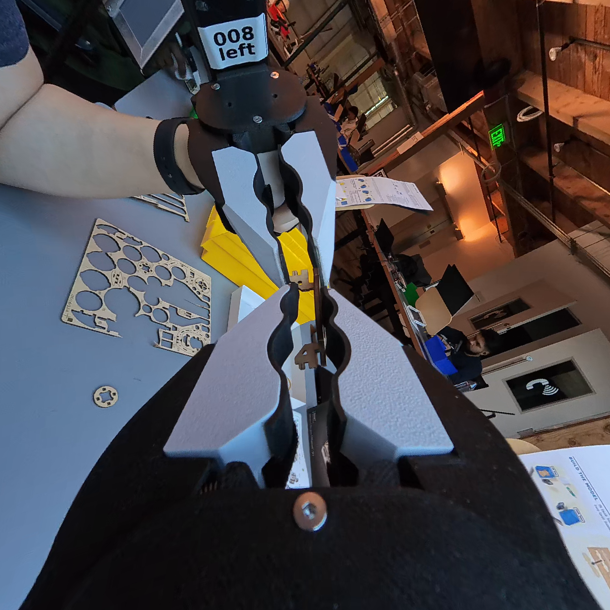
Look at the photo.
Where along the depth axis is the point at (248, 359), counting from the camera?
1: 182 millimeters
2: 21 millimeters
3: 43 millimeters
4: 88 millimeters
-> 4
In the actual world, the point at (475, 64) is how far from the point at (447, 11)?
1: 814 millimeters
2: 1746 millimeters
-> 1
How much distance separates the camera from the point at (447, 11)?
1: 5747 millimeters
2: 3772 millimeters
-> 2
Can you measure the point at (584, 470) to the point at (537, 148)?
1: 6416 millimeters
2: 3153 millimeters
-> 1
